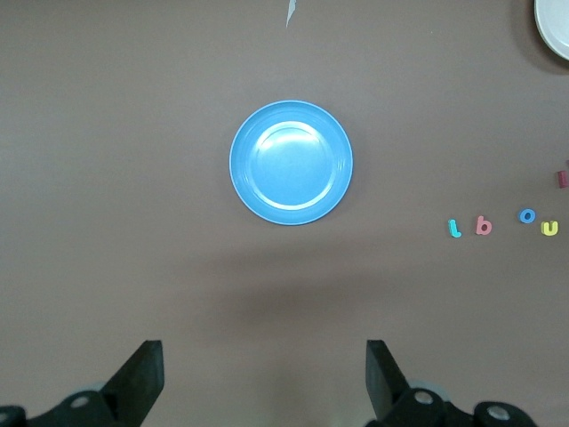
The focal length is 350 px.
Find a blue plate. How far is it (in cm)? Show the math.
Location: (291, 160)
Edge pixels: (291, 100), (291, 224)
Apparent size = 224 − 100 = 124 px
Physical size ≈ 19.6 cm
Distance = focal length × physical size / apparent size = 350 × 19.6 / 124 = 55.3 cm
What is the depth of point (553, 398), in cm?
62.8
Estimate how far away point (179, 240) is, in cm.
59.3
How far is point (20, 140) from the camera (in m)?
0.572
